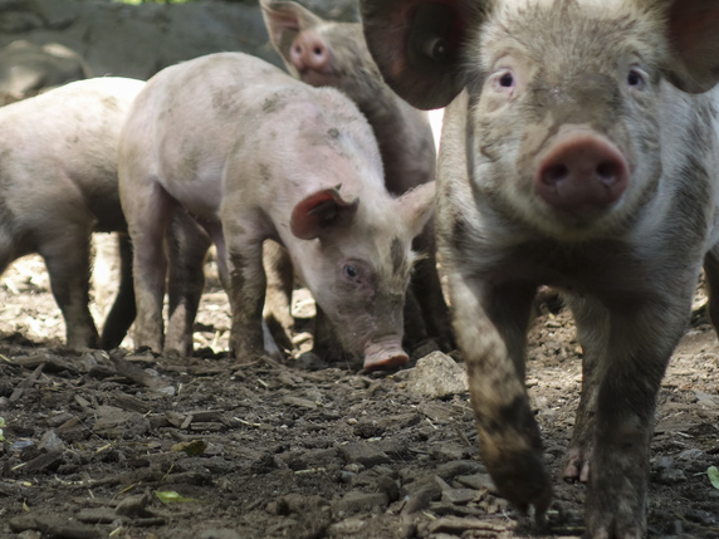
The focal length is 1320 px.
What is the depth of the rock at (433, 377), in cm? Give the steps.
Opposite edges: (408, 379), (467, 379)
True size ≈ 23.1 cm
Apparent size = 467 − 408 = 59 px
Depth = focal length × true size / apparent size = 1320 × 23.1 / 59 = 516.8 cm
